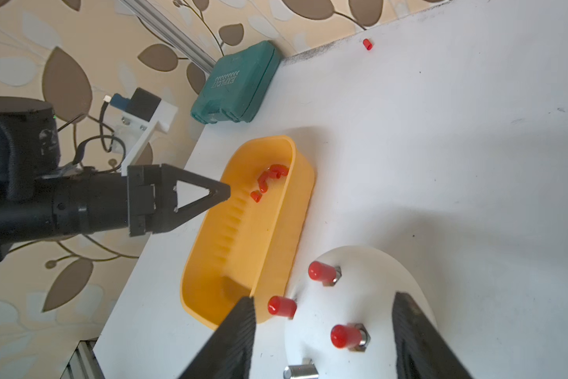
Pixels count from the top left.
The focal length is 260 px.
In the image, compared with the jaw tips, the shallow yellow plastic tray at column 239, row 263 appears higher.
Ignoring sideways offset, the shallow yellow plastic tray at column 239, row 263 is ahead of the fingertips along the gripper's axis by 24.6cm.
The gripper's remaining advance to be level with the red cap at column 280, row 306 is 6.4cm.
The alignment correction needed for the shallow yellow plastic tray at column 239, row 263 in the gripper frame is 13.2cm to the left and 23.7cm down.
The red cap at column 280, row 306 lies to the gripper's left.
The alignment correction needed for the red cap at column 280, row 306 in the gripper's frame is 2.9cm to the left and 8.4cm down.
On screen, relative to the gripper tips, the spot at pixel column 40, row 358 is lower.
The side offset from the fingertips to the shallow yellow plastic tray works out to 13.2cm to the left.
